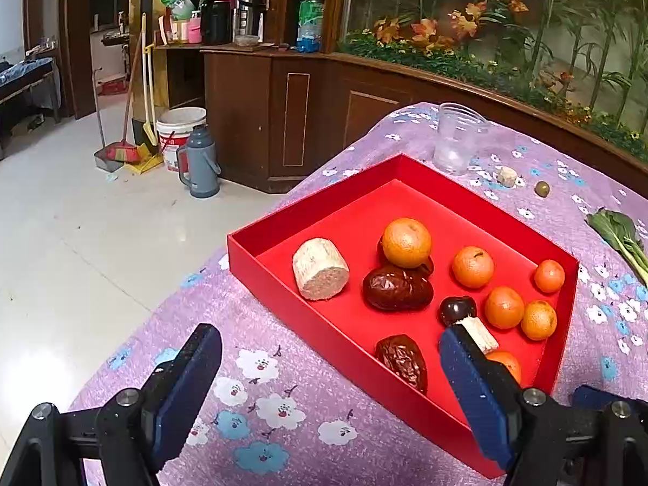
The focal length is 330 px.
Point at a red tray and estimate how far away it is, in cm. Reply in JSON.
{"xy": [352, 213], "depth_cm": 31.9}
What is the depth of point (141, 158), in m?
1.839
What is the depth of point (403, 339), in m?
0.191
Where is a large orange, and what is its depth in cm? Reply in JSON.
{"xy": [406, 240], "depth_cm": 22.2}
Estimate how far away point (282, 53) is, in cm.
129.4
